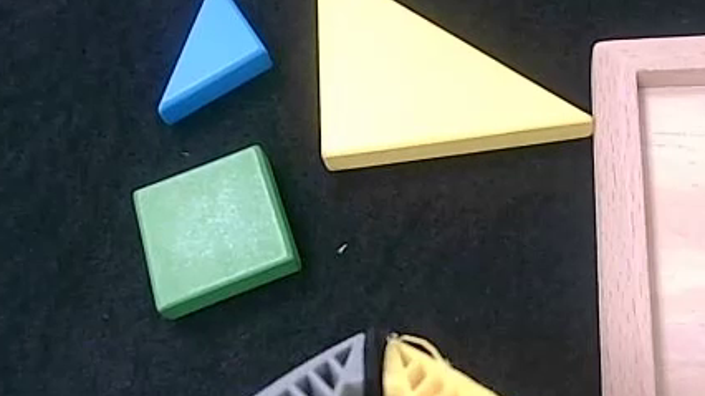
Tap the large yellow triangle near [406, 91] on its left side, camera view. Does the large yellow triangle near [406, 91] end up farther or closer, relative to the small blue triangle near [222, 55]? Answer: Farther
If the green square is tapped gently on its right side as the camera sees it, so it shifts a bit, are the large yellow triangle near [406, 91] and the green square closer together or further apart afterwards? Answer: Further apart
